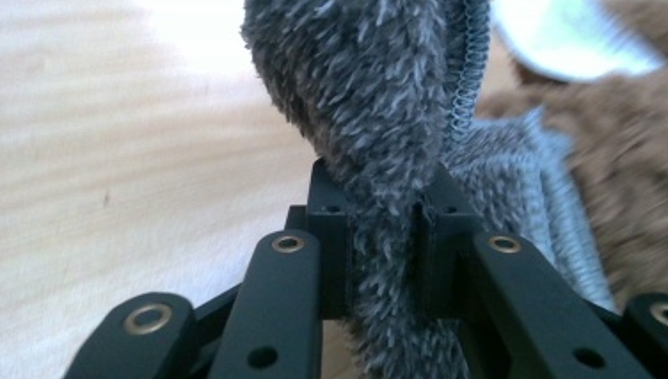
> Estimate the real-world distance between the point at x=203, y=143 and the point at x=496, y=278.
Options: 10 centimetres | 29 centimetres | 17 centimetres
17 centimetres
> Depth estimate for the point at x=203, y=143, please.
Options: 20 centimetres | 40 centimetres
20 centimetres
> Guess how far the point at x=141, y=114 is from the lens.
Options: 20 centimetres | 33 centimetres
20 centimetres
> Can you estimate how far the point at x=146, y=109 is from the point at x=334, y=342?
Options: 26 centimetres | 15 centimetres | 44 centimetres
15 centimetres
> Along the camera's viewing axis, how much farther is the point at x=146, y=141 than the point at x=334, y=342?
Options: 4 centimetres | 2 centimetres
4 centimetres
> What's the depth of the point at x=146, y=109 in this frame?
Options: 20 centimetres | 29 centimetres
20 centimetres
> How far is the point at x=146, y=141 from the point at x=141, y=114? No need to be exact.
2 centimetres
